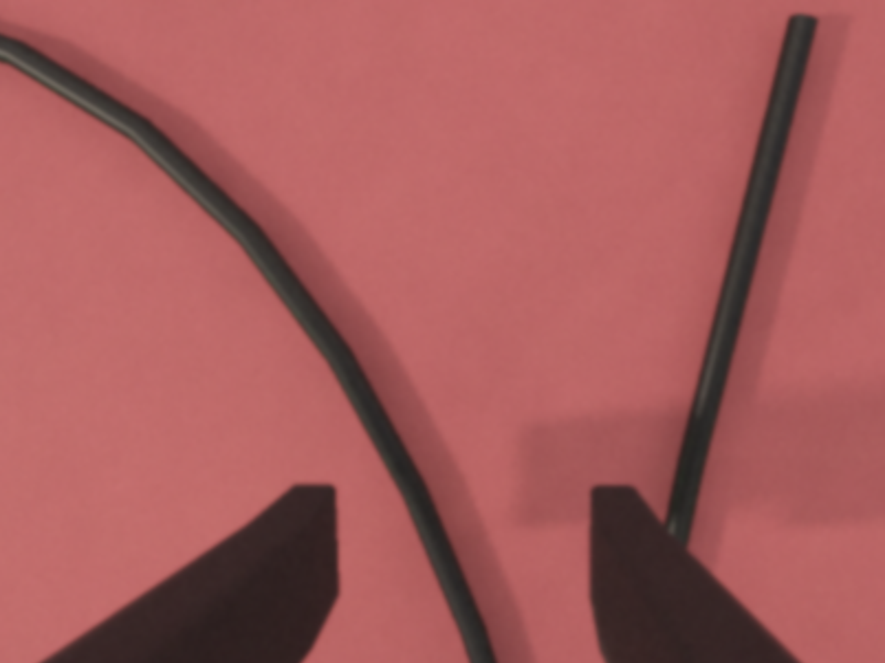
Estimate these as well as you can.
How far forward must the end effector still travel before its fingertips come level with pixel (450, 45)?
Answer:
About 2.7 cm
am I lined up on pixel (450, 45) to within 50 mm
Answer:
No
